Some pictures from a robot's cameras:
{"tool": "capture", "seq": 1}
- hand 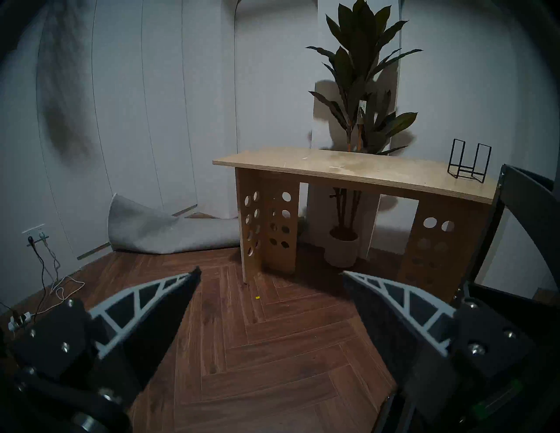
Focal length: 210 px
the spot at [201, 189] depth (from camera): 7.0 feet
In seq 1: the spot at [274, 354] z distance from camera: 2.8 feet
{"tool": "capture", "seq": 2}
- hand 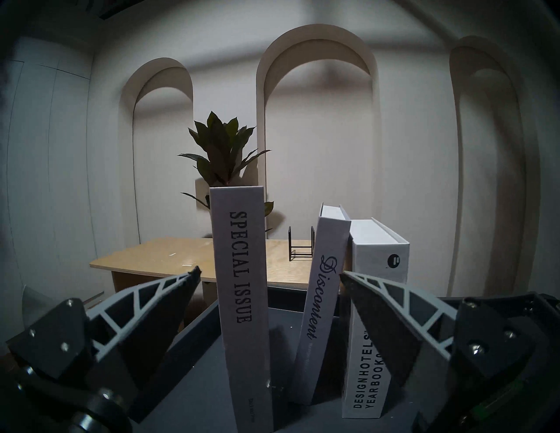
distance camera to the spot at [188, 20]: 4.6 feet
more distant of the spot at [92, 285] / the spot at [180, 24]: the spot at [92, 285]
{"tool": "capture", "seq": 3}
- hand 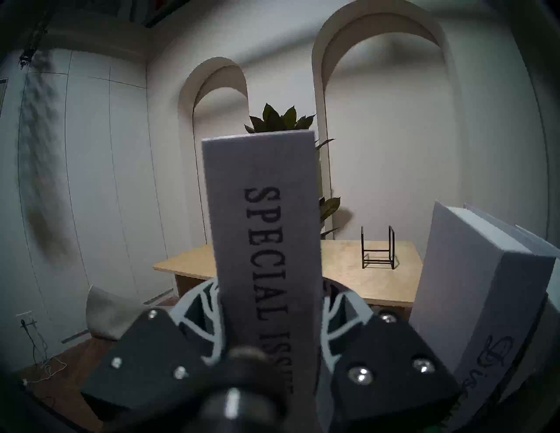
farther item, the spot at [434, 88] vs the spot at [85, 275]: the spot at [85, 275]
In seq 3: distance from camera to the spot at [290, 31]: 4.1 feet
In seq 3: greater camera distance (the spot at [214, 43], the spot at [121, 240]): the spot at [121, 240]
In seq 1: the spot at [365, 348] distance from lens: 2.9 feet
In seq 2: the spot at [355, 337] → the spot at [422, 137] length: 4.7 feet
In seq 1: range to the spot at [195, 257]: 5.0 feet
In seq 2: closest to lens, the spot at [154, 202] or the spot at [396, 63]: the spot at [396, 63]
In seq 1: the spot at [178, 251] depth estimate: 5.1 feet
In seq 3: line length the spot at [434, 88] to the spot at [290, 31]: 3.2 feet
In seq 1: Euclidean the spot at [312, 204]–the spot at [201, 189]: 3.9 feet
